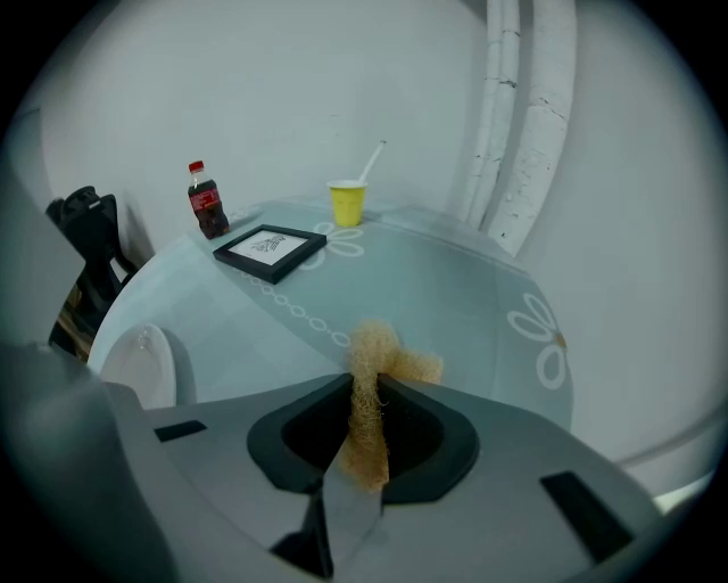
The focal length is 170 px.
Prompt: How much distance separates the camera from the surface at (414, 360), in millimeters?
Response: I'd say 120 mm.

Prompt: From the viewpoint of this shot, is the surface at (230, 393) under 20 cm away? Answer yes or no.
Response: yes

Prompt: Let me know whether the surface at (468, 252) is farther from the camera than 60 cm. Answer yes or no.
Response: no

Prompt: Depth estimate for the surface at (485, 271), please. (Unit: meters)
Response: Somewhere near 0.231 m.

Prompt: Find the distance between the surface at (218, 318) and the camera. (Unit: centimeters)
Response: That's 15.1 cm.

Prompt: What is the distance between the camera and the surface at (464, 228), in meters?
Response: The camera is 0.358 m from the surface at (464, 228).

